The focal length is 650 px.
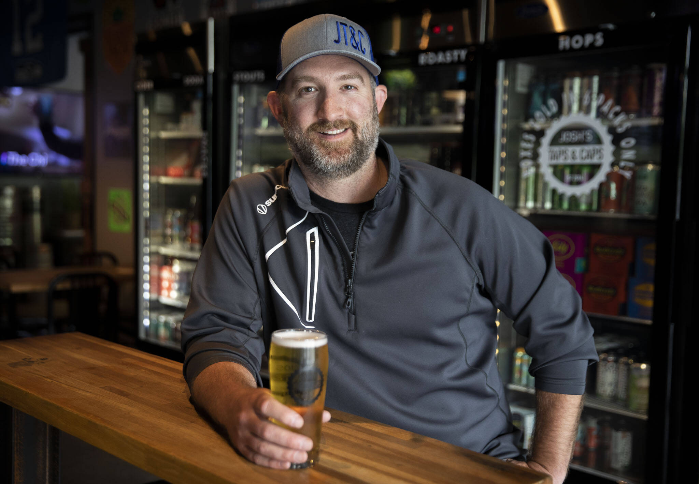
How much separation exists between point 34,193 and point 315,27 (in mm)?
7833

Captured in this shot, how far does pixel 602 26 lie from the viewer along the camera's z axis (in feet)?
8.41

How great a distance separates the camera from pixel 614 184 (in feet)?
9.36

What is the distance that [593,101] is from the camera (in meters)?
2.89

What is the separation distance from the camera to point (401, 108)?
360 centimetres

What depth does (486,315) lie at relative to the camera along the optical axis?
1.66m

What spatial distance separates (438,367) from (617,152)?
1.73 metres

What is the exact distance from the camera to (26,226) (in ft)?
27.0

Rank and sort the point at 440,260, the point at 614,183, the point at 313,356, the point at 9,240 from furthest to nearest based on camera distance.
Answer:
the point at 9,240, the point at 614,183, the point at 440,260, the point at 313,356

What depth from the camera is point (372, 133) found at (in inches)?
67.7

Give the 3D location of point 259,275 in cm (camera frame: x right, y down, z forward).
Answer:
(-23, 9, 167)

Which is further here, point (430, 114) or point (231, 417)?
point (430, 114)

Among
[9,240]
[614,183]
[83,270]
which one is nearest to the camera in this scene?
[614,183]

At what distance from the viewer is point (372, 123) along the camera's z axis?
1732 mm

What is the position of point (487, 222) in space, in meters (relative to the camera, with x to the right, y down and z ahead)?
(0.34, -0.05, 1.58)

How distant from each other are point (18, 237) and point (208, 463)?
8203 millimetres

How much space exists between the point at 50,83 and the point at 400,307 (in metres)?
5.13

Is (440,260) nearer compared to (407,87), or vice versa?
(440,260)

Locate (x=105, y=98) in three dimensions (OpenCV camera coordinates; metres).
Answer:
(-2.49, -1.46, 6.59)

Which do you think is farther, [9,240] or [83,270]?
[9,240]

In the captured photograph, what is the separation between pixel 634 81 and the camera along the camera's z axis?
2781 mm

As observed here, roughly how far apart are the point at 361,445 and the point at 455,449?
0.16 m

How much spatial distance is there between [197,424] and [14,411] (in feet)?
2.44
